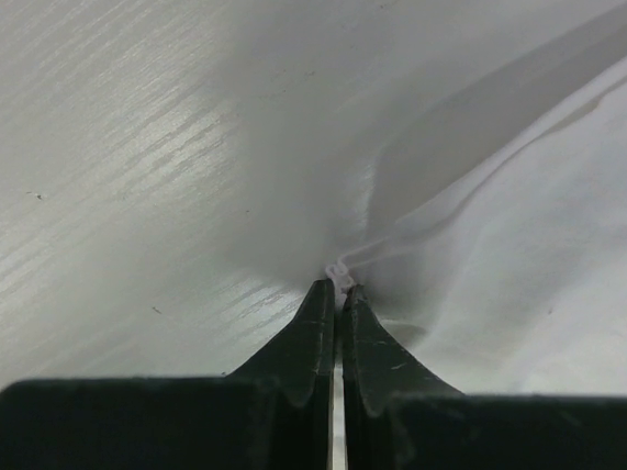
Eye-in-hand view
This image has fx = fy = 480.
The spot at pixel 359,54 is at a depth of 11.9 cm.
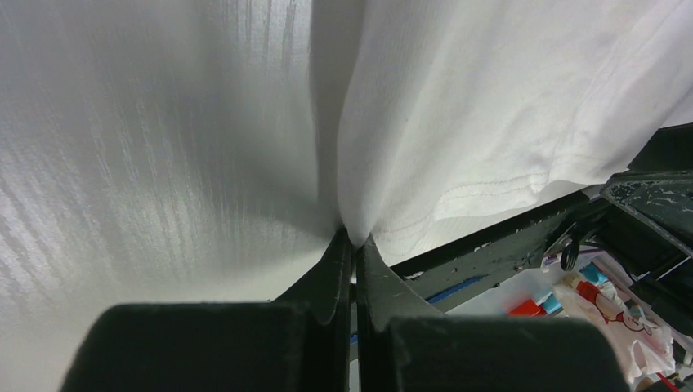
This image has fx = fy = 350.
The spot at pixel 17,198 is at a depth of 6.9 cm.
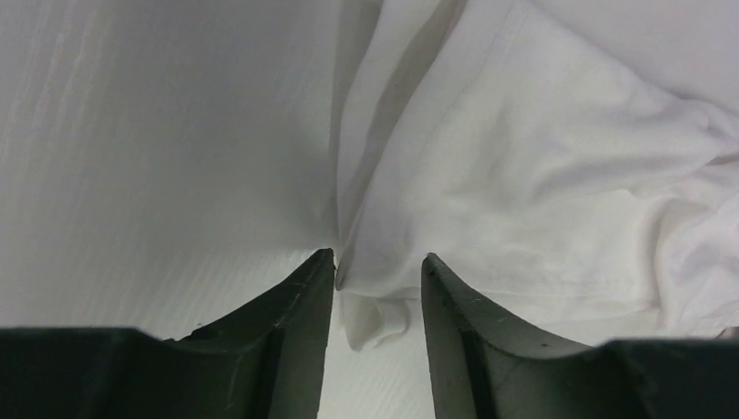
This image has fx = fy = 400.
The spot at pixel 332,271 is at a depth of 13.8 cm.
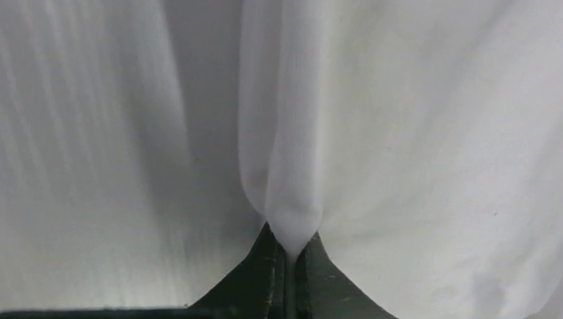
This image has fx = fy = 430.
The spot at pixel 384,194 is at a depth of 16.9 cm.
